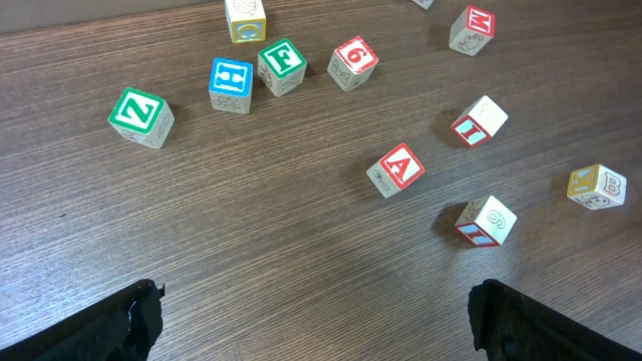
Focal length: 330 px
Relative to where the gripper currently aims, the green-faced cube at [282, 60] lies 3.1cm left and 4.4cm up.
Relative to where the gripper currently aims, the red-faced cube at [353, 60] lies 2.6cm right and 4.3cm up.
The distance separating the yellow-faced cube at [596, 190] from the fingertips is 31.4cm.
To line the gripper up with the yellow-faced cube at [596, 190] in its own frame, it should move 24.6cm right and 6.2cm down.
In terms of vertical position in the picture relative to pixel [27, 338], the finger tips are further up.
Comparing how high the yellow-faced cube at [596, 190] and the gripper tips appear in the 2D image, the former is higher.
